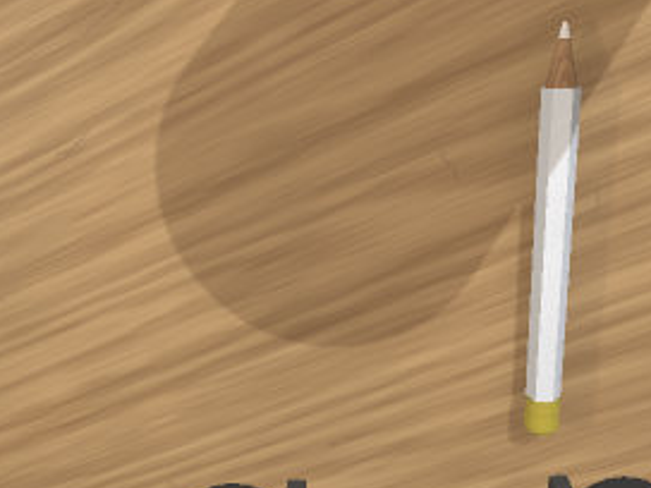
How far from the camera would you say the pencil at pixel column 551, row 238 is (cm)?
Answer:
16.8 centimetres.
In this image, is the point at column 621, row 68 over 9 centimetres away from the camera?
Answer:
Yep.
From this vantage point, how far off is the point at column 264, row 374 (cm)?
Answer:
19.7 centimetres.
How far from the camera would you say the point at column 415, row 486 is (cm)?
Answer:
19.8 centimetres.
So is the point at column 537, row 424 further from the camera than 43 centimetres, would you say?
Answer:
Nope.
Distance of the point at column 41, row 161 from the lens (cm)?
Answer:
19.2 centimetres.
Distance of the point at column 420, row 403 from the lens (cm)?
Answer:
19.1 centimetres.
